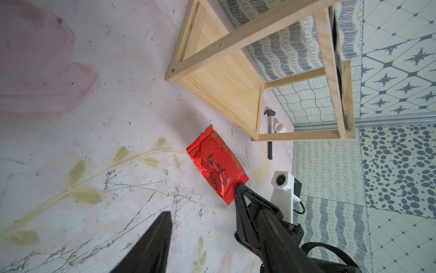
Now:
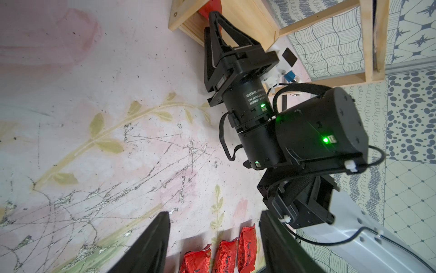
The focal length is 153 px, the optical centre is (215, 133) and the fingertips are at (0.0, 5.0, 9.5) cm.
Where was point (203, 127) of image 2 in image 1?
[190, 172]
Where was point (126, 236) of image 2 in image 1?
out of view
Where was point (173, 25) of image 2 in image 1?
[170, 79]
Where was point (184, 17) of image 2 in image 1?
[182, 73]
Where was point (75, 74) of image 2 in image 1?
[64, 122]
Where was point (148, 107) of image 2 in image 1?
[136, 153]
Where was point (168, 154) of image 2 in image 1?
[150, 203]
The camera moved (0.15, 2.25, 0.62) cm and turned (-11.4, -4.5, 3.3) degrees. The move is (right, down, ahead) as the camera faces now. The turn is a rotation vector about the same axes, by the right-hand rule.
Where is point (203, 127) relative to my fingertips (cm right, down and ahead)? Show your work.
Match in image 1: (190, 172)
Lens distortion: small, but non-square pixels can throw off triangulation
Depth by eye ≈ 28.5 cm
Right of the camera ≈ -2.1 cm
Down from the camera ≈ -1.0 cm
From the fingertips = (right, down, depth) - fingertips = (-2.1, -1.0, 28.5) - (0.0, 5.0, 9.5) = (-2.1, -6.0, 19.0) cm
Is that point where the fingertips would close? no
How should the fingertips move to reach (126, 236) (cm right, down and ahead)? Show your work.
Match in image 1: out of view, so can't triangulate
Depth by eye ≈ 20.0 cm
Right of the camera ≈ -11.6 cm
Down from the camera ≈ 12.7 cm
From the fingertips = (right, down, depth) - fingertips = (-11.6, 12.7, 20.0) - (0.0, 5.0, 9.5) = (-11.6, 7.7, 10.5) cm
Is that point where the fingertips would close? no
